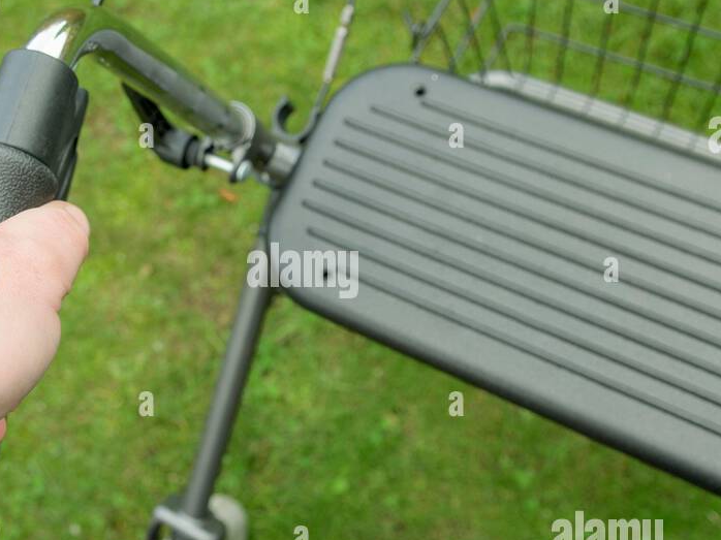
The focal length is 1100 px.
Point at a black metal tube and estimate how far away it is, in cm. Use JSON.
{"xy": [227, 395], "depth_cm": 81.8}
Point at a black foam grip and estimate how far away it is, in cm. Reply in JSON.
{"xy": [1, 181], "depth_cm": 44.5}
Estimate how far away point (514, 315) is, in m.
0.630
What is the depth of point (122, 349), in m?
1.101
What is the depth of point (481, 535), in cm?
98.5
